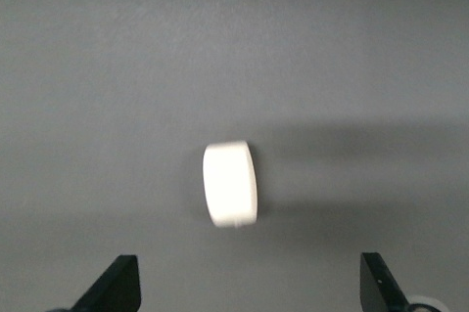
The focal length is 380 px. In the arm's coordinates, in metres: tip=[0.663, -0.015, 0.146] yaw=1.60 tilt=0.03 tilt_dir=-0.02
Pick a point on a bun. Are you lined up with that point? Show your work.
Bun: pixel (228, 184)
Spot straight below the gripper: (263, 189)
Gap right in the picture ≈ -0.024 m
Gap up in the picture ≈ 0.013 m
Picture right, in the arm's axes = (cos(yaw), sin(yaw)) = (cos(1.60), sin(1.60)) = (-0.029, 1.000)
Picture up, in the arm's axes = (-sin(yaw), cos(yaw)) = (-1.000, -0.029)
Move = gap right × picture right + gap up × picture up = -0.024 × (-0.029, 1.000) + 0.013 × (-1.000, -0.029) = (-0.012, -0.024) m
Target = tip + move = (0.663, -0.015) + (-0.012, -0.024) = (0.651, -0.039) m
Distance to move = √((-0.012)² + (-0.024)²) = 0.027 m
Lined up (within 0.02 m)? 0.027 ≥ 0.02, so no
